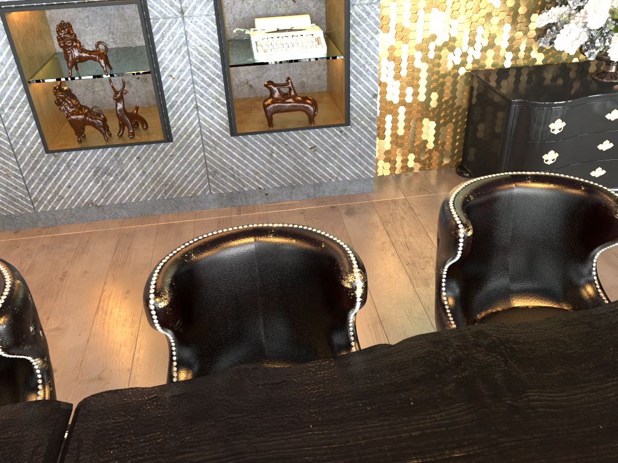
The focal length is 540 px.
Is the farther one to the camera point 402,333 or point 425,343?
point 402,333

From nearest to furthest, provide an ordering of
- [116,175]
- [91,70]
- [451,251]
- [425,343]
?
[425,343]
[451,251]
[91,70]
[116,175]

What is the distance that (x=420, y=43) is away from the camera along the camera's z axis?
11.3ft

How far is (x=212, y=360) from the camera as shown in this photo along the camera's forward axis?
1.35 m

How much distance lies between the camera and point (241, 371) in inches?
45.7

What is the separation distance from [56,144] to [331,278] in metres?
2.60

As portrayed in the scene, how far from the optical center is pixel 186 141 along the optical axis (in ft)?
10.8

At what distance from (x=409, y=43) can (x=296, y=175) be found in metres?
1.12

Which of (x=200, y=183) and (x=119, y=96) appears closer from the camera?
(x=119, y=96)

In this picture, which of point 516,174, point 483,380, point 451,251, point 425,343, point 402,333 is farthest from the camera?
point 402,333

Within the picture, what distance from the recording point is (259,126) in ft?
11.0

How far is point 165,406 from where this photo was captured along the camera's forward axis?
3.57 ft

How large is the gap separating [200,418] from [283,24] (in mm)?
2845

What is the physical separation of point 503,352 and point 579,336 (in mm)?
188

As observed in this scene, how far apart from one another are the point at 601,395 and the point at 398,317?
5.16ft

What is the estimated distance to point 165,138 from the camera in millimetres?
3210

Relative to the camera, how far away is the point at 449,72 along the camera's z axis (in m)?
3.59

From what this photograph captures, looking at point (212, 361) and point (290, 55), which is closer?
point (212, 361)

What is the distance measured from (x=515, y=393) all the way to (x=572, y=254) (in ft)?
1.97

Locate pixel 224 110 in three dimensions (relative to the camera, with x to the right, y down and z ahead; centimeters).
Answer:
(-51, -70, 323)

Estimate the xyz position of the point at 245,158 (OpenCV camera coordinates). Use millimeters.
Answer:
(-403, -430, 3419)

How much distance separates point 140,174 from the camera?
3.37m

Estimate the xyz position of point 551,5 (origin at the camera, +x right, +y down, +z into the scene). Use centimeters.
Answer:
(156, -142, 344)
